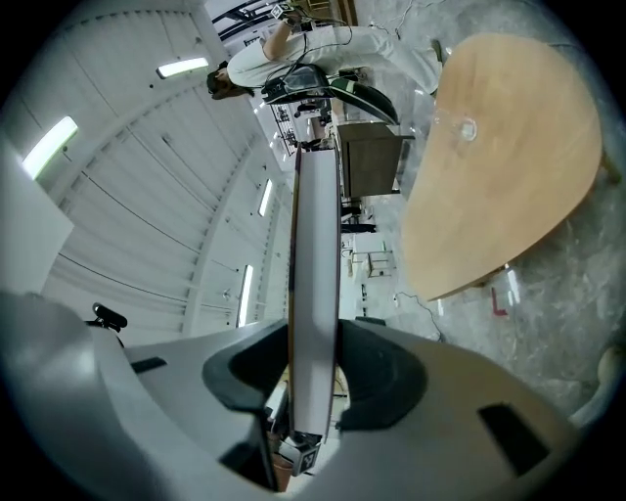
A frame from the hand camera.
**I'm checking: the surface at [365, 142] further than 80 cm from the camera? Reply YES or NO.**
YES

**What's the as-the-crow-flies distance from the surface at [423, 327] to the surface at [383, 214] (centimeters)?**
around 187.2 cm

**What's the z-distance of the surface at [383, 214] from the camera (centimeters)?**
around 244.2 cm

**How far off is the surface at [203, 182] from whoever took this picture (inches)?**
around 75.9 in

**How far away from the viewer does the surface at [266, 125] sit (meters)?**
around 3.205 m

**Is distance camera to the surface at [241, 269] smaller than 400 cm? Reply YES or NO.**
YES

